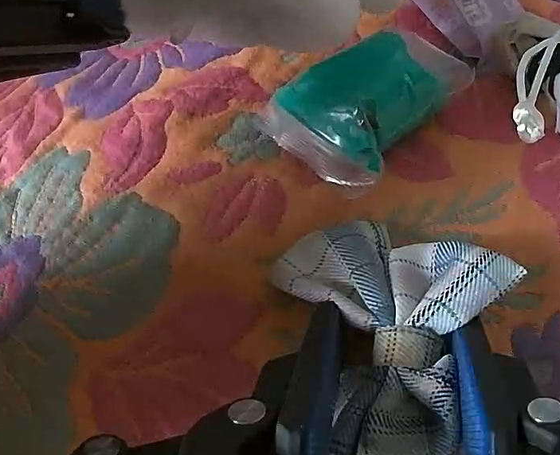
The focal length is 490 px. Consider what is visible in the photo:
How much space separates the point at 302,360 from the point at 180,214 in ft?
0.282

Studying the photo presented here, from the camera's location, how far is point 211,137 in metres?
0.185

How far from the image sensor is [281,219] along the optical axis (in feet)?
0.519

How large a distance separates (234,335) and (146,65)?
0.144m

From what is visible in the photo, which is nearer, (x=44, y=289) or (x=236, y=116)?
(x=44, y=289)

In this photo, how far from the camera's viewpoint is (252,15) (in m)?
0.119

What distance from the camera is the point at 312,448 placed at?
0.243 ft

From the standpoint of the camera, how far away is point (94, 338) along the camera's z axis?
141 millimetres

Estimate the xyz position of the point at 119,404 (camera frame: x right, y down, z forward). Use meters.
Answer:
(-0.047, 0.050, 0.128)

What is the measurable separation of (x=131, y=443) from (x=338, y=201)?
0.323 ft

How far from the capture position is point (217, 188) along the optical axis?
0.169 metres

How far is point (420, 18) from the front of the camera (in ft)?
0.715

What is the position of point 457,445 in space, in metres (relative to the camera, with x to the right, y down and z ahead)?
(0.037, 0.049, 0.097)

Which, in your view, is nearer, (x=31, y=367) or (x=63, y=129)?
(x=31, y=367)

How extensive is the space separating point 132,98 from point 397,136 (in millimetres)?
118

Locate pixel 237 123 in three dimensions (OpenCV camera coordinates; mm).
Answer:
(-17, -40, 188)

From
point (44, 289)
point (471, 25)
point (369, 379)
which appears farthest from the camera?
point (471, 25)

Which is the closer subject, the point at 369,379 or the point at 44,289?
the point at 369,379

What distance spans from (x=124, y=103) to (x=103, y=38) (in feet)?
0.313

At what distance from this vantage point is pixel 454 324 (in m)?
0.106

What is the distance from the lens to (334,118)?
0.155 meters

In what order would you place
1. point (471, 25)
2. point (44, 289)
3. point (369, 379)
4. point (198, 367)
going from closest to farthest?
point (369, 379) < point (198, 367) < point (44, 289) < point (471, 25)

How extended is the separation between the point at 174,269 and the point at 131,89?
0.331ft
